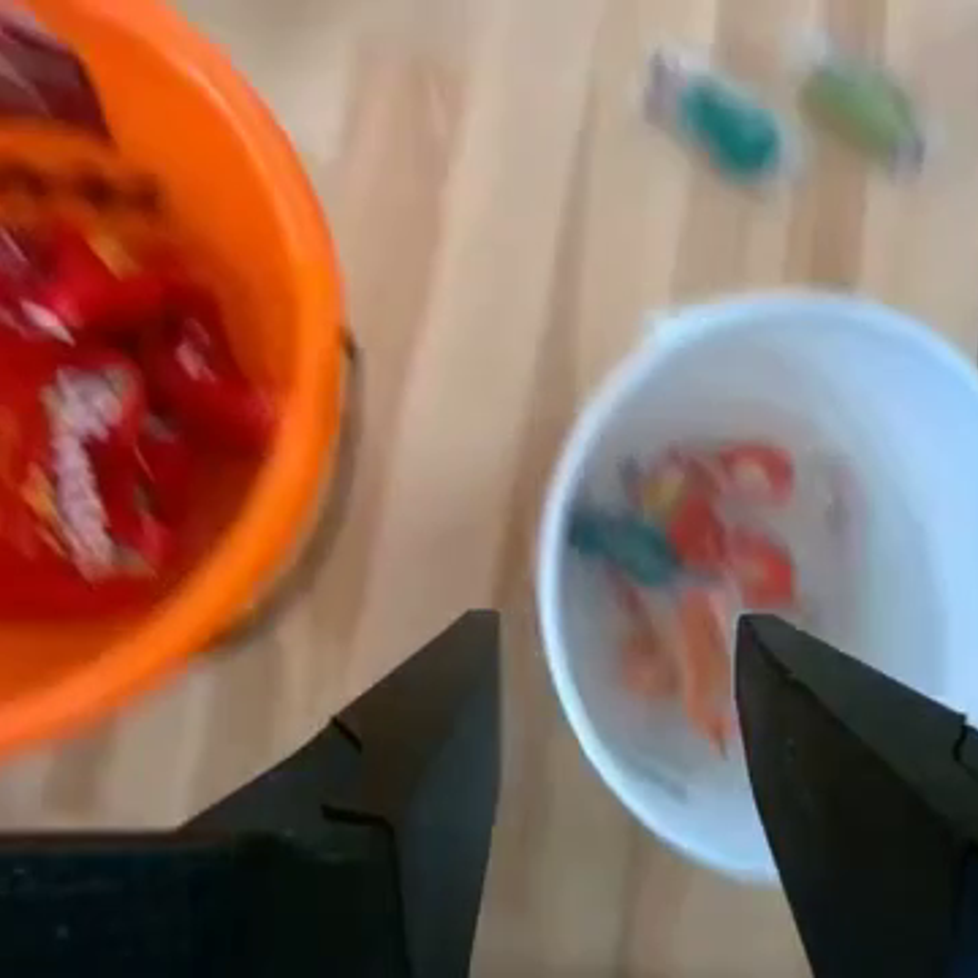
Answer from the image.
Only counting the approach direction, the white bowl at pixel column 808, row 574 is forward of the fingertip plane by 17.6cm.
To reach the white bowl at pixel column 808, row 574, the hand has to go right.
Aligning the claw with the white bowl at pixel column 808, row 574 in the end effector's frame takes 7.9cm to the right and 7.1cm down.
